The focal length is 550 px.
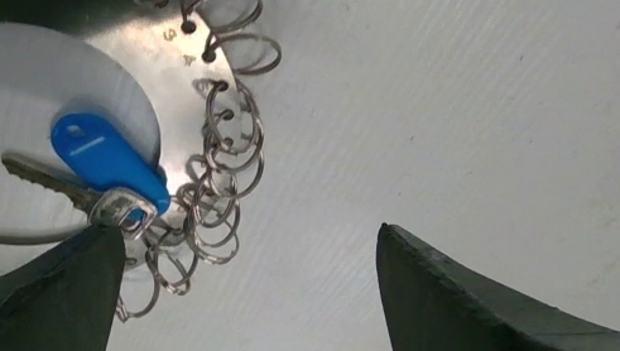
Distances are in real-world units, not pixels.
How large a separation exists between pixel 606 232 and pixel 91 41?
0.271 metres

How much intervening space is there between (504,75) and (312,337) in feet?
0.514

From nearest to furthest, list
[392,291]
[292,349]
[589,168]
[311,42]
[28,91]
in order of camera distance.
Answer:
[392,291], [28,91], [311,42], [589,168], [292,349]

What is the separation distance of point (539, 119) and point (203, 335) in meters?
0.175

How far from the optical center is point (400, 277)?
128mm

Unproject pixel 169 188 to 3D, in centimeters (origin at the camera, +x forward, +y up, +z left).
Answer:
(19.4, -0.5, 5.1)

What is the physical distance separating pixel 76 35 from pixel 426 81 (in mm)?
120

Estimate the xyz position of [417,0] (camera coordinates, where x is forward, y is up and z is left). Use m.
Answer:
(0.180, 0.056, -0.034)

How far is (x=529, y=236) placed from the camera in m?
0.282

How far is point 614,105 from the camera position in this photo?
240mm

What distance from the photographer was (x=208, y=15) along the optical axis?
16.1 centimetres

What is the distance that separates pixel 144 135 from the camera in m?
0.179

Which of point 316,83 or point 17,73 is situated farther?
point 316,83

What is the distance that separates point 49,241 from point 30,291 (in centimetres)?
11.5

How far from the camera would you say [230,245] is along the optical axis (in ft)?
0.734

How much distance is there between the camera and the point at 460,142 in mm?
226

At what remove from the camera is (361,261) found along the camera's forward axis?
10.03 inches

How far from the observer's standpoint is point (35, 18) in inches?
5.70

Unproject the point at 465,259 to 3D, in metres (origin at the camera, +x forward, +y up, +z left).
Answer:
(0.277, -0.041, -0.075)

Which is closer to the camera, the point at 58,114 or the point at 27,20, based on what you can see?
the point at 27,20

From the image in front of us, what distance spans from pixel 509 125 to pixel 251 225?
0.111m

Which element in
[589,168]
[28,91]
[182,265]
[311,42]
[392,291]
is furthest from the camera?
[589,168]
